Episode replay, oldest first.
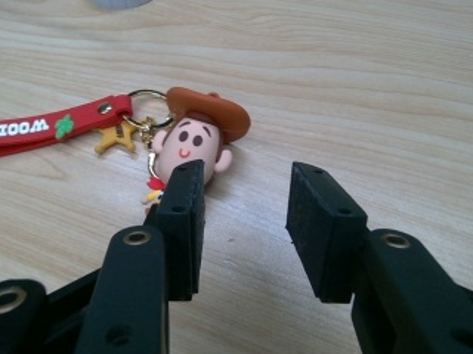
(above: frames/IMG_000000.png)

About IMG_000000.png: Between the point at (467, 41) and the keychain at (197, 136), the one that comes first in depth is the keychain at (197, 136).
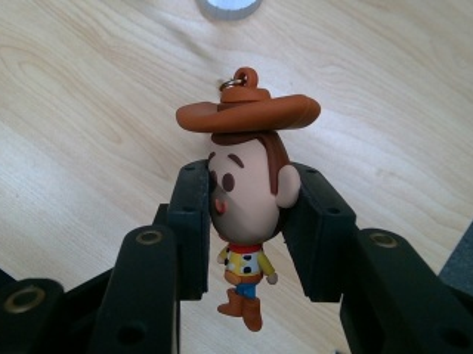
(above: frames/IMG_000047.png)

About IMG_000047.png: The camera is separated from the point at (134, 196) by 252 millimeters.
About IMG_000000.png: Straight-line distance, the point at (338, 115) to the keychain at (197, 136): 86 millimeters.
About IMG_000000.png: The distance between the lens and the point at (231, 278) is 129 millimeters.
